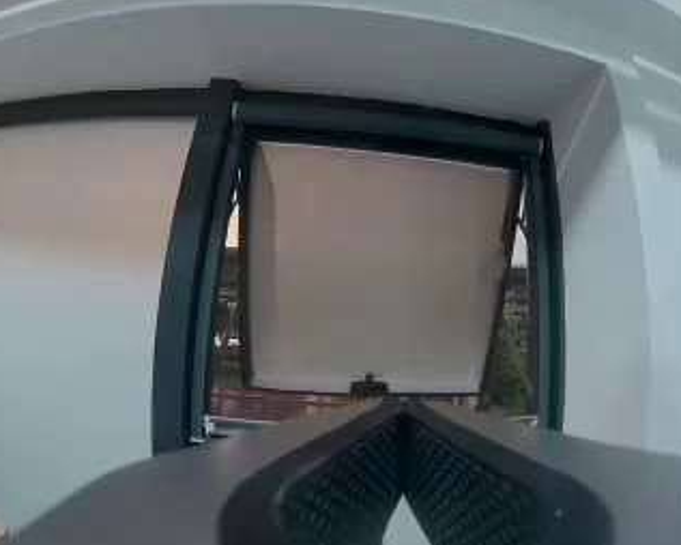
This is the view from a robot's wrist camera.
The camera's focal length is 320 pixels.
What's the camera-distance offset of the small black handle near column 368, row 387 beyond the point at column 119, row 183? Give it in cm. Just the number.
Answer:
18.4
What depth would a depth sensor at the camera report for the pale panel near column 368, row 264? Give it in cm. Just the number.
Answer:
99.4
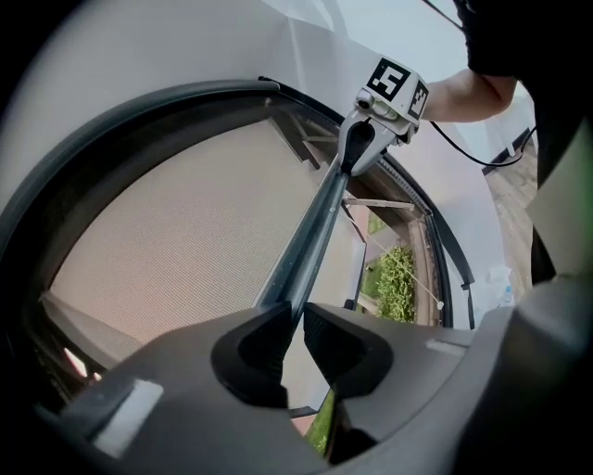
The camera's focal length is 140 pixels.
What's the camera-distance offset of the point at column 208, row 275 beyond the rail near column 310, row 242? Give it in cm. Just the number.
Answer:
11.1
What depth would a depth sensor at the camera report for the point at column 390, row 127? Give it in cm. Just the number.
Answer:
15.6
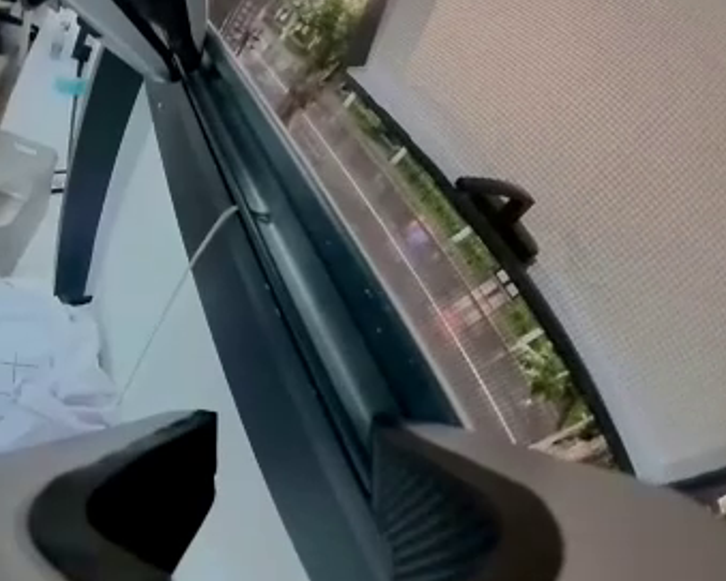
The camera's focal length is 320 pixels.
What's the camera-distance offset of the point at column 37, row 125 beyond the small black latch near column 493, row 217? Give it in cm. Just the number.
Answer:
42.1
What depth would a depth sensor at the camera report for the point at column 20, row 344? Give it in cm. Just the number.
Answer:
45.8
